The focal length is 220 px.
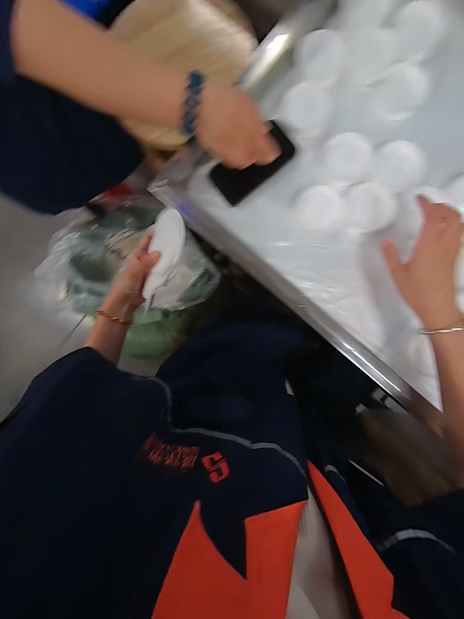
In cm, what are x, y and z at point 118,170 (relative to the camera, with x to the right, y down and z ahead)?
(-31.8, -38.9, 61.2)

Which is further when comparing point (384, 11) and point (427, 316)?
point (384, 11)

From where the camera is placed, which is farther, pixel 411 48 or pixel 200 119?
pixel 411 48

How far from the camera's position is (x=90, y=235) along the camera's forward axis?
2.224 feet

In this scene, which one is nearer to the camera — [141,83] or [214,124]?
[214,124]

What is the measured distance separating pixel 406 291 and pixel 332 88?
36.4 centimetres

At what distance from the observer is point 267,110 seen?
36.6 centimetres

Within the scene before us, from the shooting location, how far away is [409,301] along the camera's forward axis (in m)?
0.31

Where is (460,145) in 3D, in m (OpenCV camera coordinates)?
(0.373, -0.268, 0.358)

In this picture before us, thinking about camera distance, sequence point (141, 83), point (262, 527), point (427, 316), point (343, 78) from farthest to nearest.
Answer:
point (343, 78) > point (141, 83) > point (427, 316) > point (262, 527)

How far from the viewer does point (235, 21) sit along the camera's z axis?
0.40 meters

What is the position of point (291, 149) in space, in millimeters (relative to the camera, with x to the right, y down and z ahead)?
(102, -272, 373)

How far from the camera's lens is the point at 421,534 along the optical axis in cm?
21.6

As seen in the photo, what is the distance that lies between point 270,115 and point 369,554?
0.56 meters

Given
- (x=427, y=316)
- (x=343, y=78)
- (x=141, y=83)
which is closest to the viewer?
(x=427, y=316)

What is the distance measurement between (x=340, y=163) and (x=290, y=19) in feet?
0.74

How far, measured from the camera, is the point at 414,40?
1.159 ft

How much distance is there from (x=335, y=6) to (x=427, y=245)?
16.91 inches

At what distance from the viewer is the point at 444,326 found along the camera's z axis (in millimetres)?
280

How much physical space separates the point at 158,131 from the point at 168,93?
0.07 metres

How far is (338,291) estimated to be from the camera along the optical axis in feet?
1.25

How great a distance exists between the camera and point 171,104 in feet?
1.21

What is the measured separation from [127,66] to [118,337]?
0.41 m
